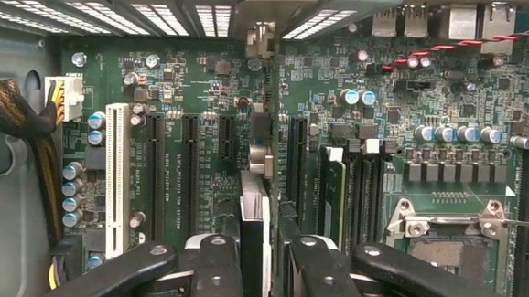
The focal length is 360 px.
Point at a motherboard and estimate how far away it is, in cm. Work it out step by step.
Pixel: (397, 155)
Edge pixels: (64, 143), (521, 167)
Size in pixels = √((521 − 64)² + (167 − 143)²) = 458 px
Actual size ≈ 27.2 cm
Depth = focal length × actual size ÷ size in pixels = 360 × 27.2 ÷ 458 = 21.4 cm
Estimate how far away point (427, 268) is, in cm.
8.9
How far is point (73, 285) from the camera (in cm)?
8.2
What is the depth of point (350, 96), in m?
0.202
